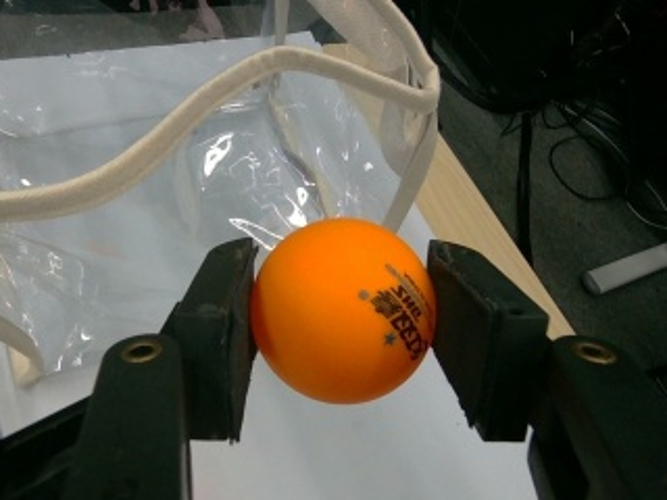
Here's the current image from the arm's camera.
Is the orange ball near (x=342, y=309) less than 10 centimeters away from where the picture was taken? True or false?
True.
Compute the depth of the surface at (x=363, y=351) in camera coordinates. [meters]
I'd estimate 0.082 meters.
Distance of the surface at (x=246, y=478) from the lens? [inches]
Maybe 10.8 inches.
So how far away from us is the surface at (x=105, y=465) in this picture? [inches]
I'd say 1.8 inches.
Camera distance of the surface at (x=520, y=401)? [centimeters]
About 7.7 centimeters.
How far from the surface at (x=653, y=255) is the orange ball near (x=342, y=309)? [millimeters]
1612 millimeters
